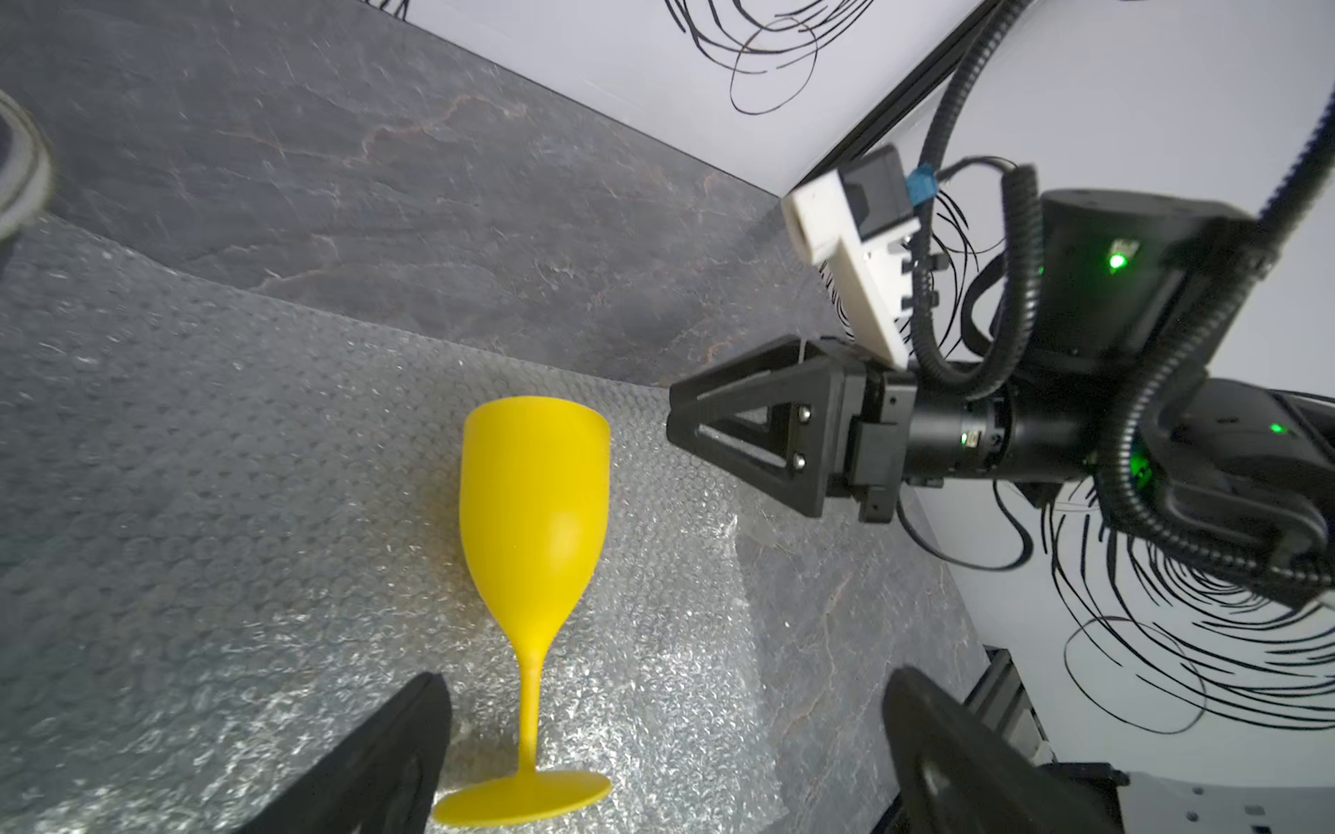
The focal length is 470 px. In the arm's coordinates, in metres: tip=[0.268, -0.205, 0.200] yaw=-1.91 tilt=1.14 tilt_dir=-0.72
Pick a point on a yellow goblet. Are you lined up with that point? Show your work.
Yellow goblet: pixel (535, 481)
Spot straight below the gripper: (420, 698)
Error right in the image ~ 0.011 m
Error up in the image ~ 0.080 m
Image right, in the arm's axes = (cos(yaw), sin(yaw)) = (cos(-1.91), sin(-1.91)) = (-0.333, -0.943)
Image up, in the arm's axes = (-sin(yaw), cos(yaw)) = (0.943, -0.333)
Move = error right * image right + error up * image up = 0.011 * (-0.333, -0.943) + 0.080 * (0.943, -0.333) = (0.072, -0.037) m
New position = tip + move = (0.268, -0.205) + (0.072, -0.037) = (0.340, -0.242) m
Distance to move = sqrt(0.072**2 + (-0.037)**2) = 0.081 m
Lined up (within 0.02 m)? 0.081 >= 0.02, so no
